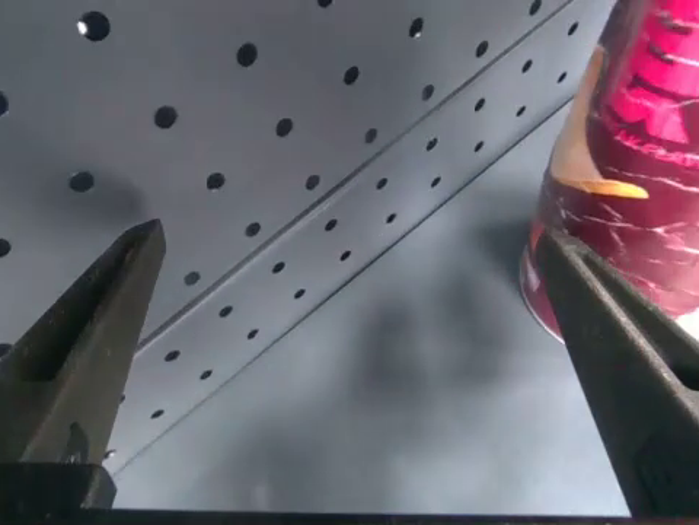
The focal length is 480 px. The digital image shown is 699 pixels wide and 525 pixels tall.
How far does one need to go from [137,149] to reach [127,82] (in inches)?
0.64

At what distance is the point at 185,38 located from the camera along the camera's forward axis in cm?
10.0

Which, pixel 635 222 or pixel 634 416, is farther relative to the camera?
pixel 635 222

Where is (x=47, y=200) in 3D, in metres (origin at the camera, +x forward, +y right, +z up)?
(0.102, -0.069, 0.014)

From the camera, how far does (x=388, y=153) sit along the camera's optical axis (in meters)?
0.167

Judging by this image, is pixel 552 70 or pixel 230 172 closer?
pixel 230 172

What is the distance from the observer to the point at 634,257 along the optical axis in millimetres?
137

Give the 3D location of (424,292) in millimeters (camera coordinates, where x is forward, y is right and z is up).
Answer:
(197, 30, -12)

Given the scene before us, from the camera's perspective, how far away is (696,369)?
88mm

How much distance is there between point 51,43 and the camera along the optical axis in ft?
0.277

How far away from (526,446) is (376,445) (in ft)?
0.167

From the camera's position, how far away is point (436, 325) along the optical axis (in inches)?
7.47

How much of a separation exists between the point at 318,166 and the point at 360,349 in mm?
77

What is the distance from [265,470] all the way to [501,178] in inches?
6.15

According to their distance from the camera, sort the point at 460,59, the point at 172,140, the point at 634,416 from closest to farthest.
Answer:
the point at 634,416, the point at 172,140, the point at 460,59

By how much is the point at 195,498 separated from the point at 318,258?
0.100 meters

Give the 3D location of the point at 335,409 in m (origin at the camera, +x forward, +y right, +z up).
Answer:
(0.179, -0.005, -0.056)

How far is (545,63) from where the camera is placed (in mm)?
194

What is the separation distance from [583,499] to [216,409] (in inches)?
5.26

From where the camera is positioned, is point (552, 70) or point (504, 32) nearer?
point (504, 32)

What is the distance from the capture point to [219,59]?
108 mm

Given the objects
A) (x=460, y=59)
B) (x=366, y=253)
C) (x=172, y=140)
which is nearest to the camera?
(x=172, y=140)

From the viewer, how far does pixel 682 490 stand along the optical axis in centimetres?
7.9
